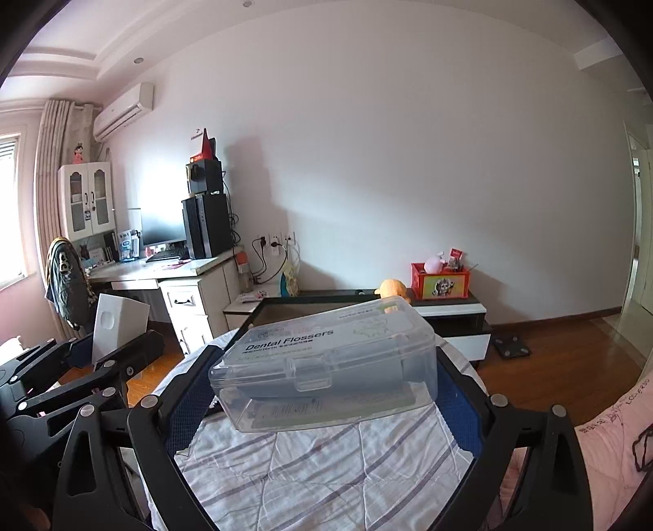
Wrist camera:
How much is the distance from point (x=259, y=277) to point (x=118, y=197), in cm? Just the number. 167.2
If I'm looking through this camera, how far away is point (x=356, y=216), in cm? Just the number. 146.8
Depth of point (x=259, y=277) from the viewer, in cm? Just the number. 165.2
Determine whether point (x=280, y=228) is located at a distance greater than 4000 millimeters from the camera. no
